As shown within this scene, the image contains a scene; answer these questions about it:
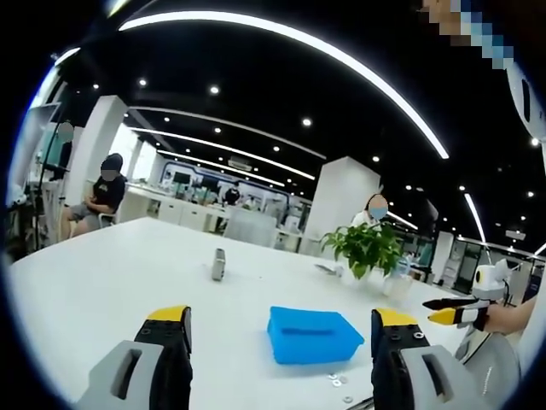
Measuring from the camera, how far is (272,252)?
1.087 meters

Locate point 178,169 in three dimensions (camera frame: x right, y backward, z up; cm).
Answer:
(-330.9, -487.8, 166.9)

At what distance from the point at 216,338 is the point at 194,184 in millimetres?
5454

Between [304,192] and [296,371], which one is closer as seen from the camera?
[296,371]

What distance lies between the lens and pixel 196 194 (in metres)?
4.878

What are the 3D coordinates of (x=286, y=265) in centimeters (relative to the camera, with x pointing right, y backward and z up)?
(1.8, -89.0, -21.8)

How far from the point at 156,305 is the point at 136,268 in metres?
0.167

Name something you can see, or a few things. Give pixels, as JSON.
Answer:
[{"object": "washers", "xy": [338, 382]}]

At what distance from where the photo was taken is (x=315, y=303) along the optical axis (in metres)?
0.519

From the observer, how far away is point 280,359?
22.6 centimetres

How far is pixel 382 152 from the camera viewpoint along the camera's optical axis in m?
2.774

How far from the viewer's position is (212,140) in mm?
4320

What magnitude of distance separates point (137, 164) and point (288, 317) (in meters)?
6.177

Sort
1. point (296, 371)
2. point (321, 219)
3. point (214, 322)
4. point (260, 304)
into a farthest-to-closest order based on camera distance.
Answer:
1. point (321, 219)
2. point (260, 304)
3. point (214, 322)
4. point (296, 371)

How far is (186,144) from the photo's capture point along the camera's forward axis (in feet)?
15.546

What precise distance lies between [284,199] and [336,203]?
234.6 cm

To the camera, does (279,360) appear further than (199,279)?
No

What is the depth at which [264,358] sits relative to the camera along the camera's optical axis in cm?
23.6
